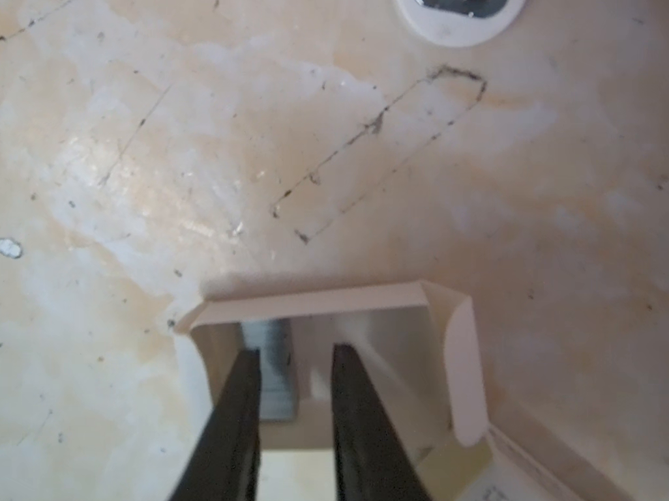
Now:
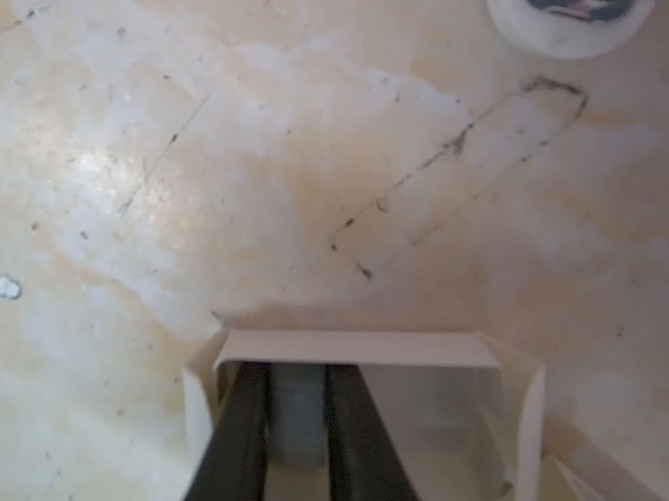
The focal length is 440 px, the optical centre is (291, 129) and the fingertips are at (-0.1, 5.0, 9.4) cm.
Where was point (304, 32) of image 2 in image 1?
[245, 32]
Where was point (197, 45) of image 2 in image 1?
[160, 45]
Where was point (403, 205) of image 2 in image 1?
[333, 178]
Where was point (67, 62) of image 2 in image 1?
[59, 61]
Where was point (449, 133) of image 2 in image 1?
[369, 115]
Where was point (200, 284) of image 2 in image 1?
[165, 246]
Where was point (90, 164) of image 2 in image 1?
[77, 144]
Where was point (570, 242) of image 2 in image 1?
[479, 211]
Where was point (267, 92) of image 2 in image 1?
[216, 83]
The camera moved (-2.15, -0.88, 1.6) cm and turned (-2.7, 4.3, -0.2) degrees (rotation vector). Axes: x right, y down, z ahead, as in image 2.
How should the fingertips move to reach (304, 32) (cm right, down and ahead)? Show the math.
In image 1: (245, 32)
Lens distortion: small
Without the rotation = (245, 32) rotated by (2.7, -4.3, 0.2) degrees = (211, 9)
Disparity in x = 211 - 304 = -93 px
Pixels from centre = 211 - 291 = -80 px
Depth = (focal length * move right - pixels from centre * move ahead) / disparity = (440 * (-2.15) - (-80) * 1.6) / (-93) = (-946 - (-128)) / (-93) = -818 / (-93) = 8.8 cm
Right of the camera = (x - centre x) * depth / focal length = (304 - 291) * 8.8 / 440 = 0.3 cm
Down from the camera = (y - centre y) * depth / focal length = (32 - 129) * 8.8 / 440 = -1.9 cm
From the fingertips = (right, down, depth) - fingertips = (0.3, -1.9, 8.8) - (-0.1, 5.0, 9.4) = (0.4, -6.9, -0.6) cm
Would the fingertips close on that exact spot? no
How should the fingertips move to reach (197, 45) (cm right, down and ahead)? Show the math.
In image 1: (160, 45)
Lens distortion: small
Without the rotation = (160, 45) rotated by (2.7, -4.3, 0.2) degrees = (122, 20)
Disparity in x = 122 - 197 = -75 px
Pixels from centre = 122 - 291 = -169 px
Depth = (focal length * move right - pixels from centre * move ahead) / disparity = (440 * (-2.15) - (-169) * 1.6) / (-75) = (-946 - (-270.4)) / (-75) = -675.6 / (-75) = 9.0 cm
Right of the camera = (x - centre x) * depth / focal length = (197 - 291) * 9.0 / 440 = -1.9 cm
Down from the camera = (y - centre y) * depth / focal length = (45 - 129) * 9.0 / 440 = -1.7 cm
From the fingertips = (right, down, depth) - fingertips = (-1.9, -1.7, 9.0) - (-0.1, 5.0, 9.4) = (-1.8, -6.7, -0.4) cm
Would the fingertips close on that exact spot? no
